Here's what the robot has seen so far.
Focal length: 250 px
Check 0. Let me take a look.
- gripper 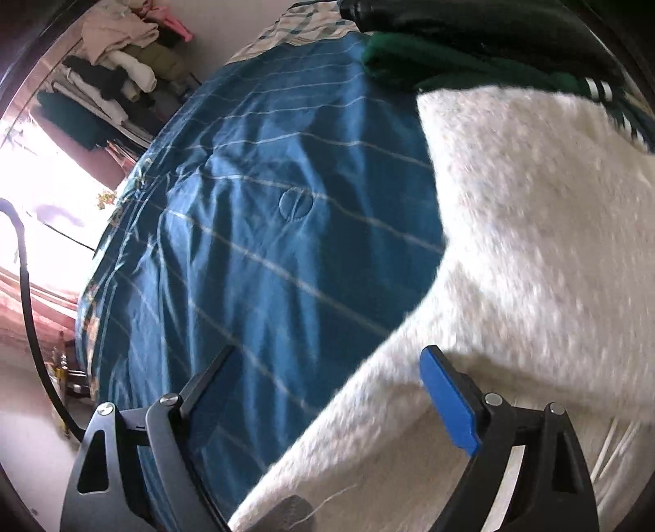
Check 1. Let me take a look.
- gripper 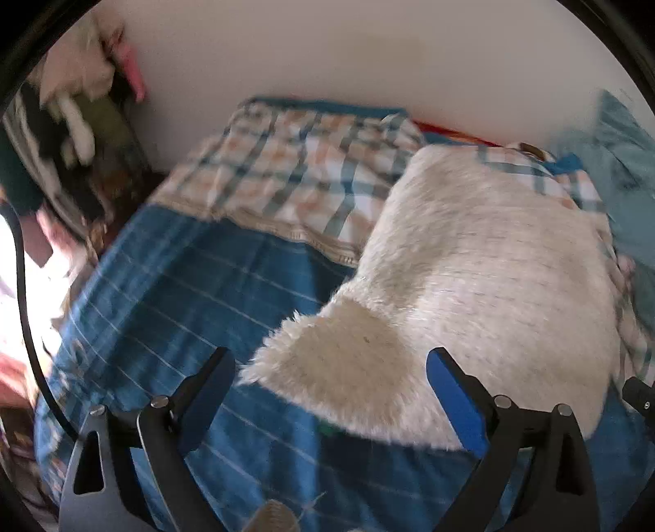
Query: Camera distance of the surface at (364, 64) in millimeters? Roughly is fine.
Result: 511 mm.
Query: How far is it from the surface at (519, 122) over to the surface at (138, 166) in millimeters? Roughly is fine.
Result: 1855 mm.
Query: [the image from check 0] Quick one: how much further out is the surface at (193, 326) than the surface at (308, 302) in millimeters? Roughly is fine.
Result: 36 mm.
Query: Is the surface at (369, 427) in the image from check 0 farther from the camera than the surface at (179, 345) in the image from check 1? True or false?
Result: False.
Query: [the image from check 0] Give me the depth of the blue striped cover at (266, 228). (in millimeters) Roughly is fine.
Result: 212 mm.
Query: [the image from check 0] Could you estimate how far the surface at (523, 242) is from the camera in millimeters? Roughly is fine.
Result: 102 mm.
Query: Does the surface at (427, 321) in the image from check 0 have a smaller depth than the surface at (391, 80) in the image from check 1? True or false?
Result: True.
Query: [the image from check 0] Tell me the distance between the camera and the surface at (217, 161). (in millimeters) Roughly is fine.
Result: 291 mm.
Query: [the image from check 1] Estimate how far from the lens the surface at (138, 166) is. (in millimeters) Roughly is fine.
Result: 1153 mm.
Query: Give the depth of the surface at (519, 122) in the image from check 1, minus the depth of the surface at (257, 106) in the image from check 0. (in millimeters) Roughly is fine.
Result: 134 mm.
